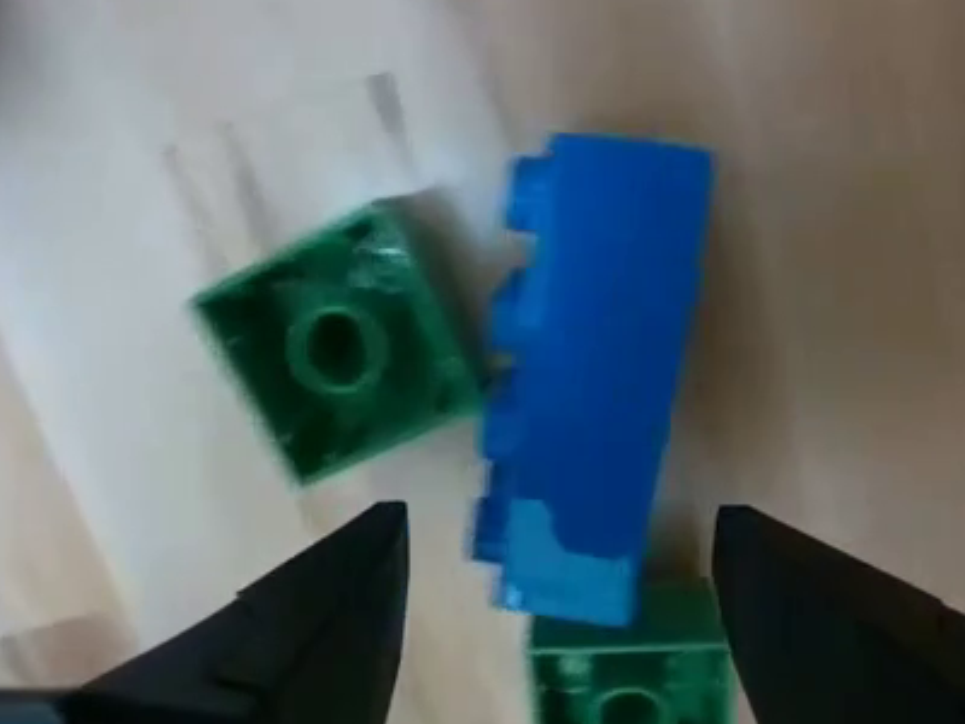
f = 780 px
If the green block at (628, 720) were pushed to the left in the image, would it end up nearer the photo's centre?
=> Yes
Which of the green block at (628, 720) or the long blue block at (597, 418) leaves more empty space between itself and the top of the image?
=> The green block
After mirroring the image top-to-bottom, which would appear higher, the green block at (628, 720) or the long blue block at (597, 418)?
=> The green block
